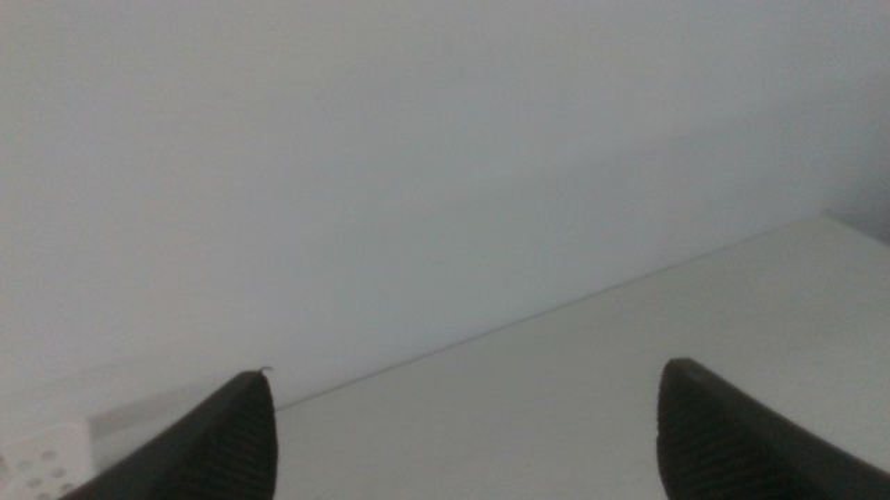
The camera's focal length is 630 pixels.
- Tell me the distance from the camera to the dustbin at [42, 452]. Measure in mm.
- 444 mm
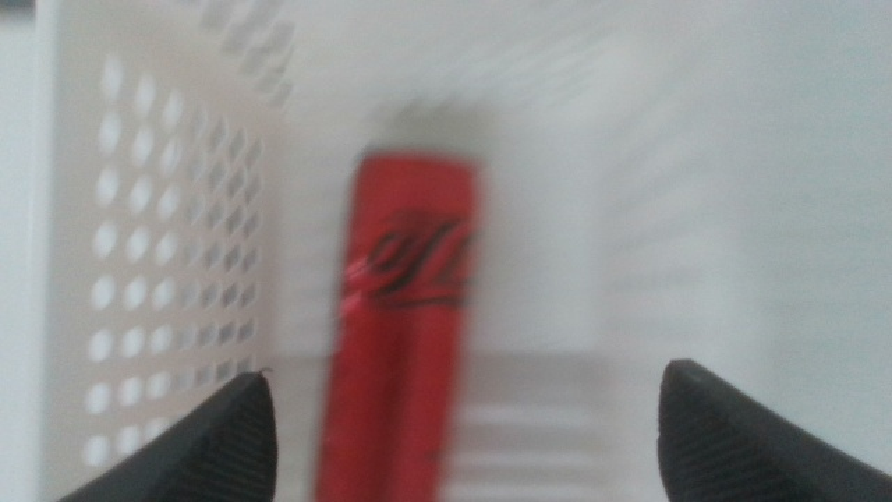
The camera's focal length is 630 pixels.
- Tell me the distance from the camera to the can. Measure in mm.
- 228 mm
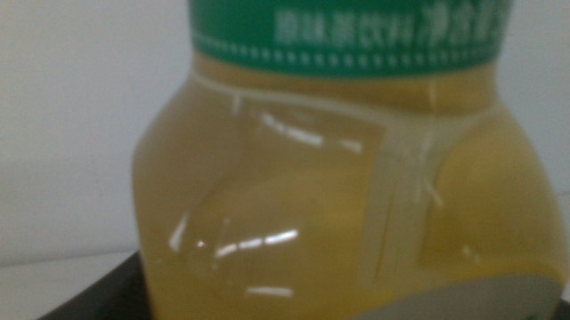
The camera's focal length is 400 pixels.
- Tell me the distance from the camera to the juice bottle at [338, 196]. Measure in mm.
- 255 mm
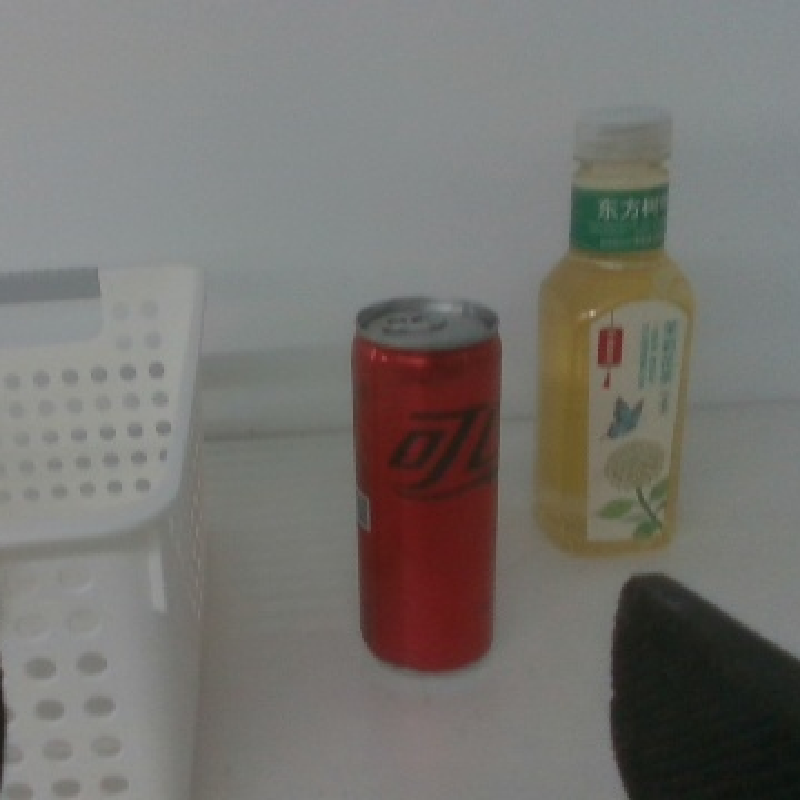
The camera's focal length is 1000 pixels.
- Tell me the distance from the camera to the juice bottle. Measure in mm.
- 459 mm
